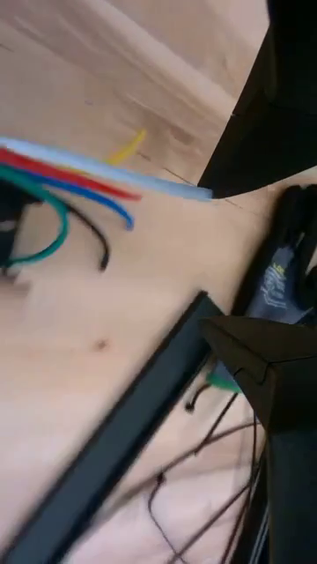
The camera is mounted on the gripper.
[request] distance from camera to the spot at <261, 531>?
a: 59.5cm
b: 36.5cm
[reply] b
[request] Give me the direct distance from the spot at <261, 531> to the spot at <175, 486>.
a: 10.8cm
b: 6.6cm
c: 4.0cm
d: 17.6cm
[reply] d
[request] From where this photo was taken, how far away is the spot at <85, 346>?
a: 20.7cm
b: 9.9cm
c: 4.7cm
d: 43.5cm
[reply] a
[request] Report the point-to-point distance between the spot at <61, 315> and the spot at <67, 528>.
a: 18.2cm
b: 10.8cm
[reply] a
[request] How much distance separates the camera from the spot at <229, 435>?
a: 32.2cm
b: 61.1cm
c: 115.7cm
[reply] a
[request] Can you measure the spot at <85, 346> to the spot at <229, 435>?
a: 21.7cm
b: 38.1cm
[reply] a
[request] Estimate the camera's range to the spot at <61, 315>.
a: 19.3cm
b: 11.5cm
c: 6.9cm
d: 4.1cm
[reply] a
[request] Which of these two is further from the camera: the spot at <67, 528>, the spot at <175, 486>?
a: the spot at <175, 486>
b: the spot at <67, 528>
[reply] a
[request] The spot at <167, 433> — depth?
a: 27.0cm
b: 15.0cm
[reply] a
